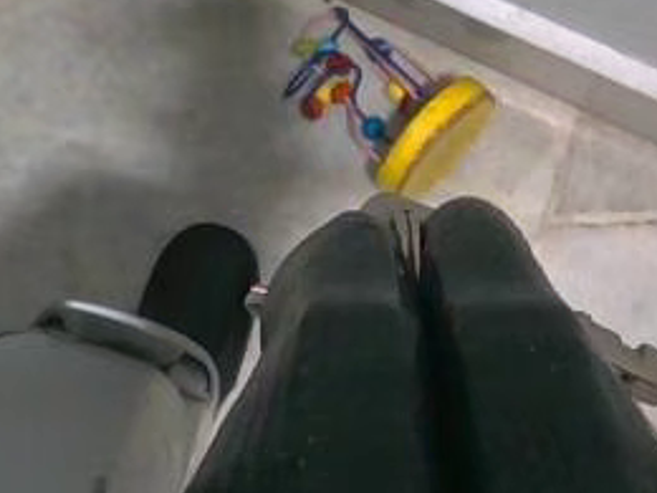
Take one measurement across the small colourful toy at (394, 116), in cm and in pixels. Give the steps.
Physical size ≈ 12.4 cm
Edges: (295, 61), (465, 155)
Apparent size = √((465 − 295)² + (155 − 61)²) = 194 px
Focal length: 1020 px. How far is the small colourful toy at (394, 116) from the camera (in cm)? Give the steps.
Depth = focal length × physical size / apparent size = 1020 × 12.4 / 194 = 65.2 cm
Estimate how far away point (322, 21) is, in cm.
65.3
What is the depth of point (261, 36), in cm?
65.8
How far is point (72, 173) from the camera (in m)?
0.66
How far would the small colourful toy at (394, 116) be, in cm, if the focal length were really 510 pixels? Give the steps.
Depth = focal length × physical size / apparent size = 510 × 12.4 / 194 = 32.6 cm
